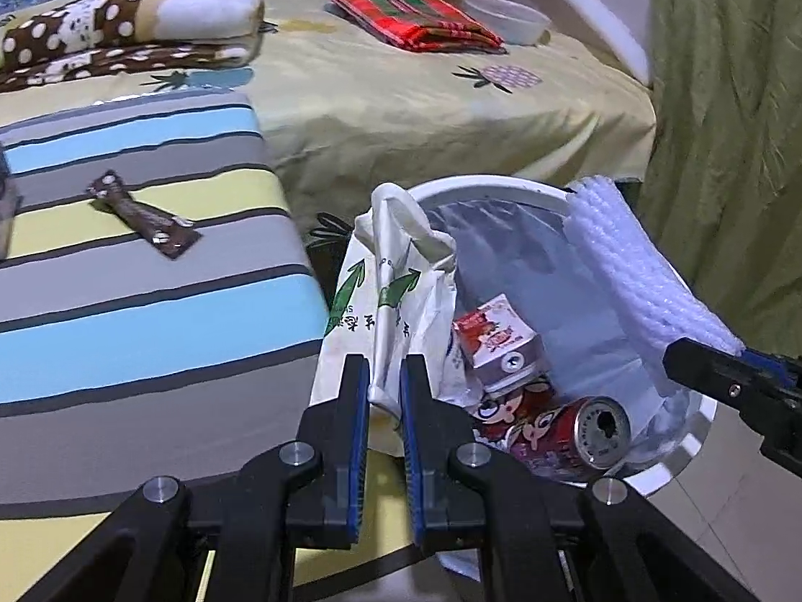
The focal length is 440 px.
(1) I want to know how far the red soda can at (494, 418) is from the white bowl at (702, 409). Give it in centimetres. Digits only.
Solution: 15.3
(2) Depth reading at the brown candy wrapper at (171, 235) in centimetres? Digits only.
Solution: 23.1
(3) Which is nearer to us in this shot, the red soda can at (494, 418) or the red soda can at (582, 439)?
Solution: red soda can at (582, 439)
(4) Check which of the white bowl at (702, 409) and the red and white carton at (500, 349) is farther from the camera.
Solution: red and white carton
